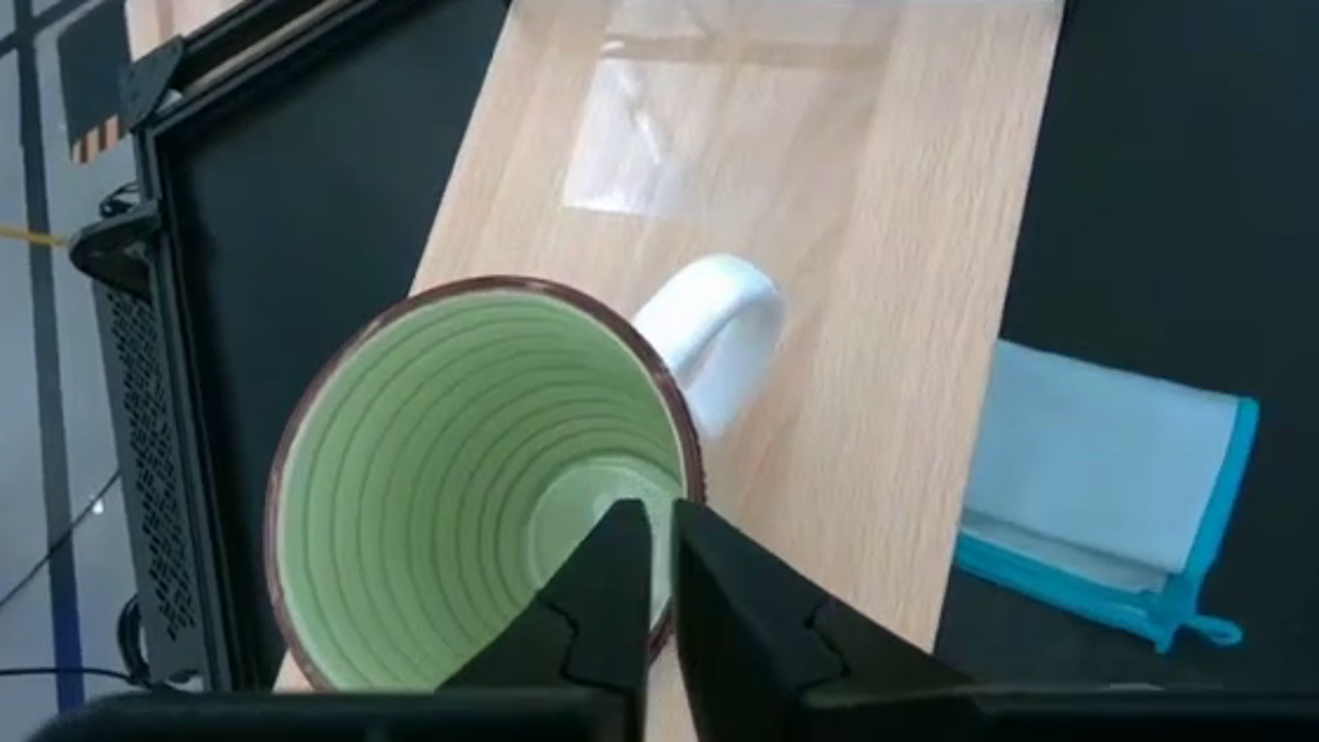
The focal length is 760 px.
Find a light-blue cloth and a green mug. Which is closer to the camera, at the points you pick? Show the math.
Light-blue cloth: pixel (1113, 447), depth: about 31.1 cm
Green mug: pixel (508, 409), depth: about 17.1 cm
Depths: 17.1 < 31.1
Closer: green mug
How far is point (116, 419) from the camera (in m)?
0.921
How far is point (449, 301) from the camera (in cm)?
14.8
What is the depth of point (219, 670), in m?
0.426
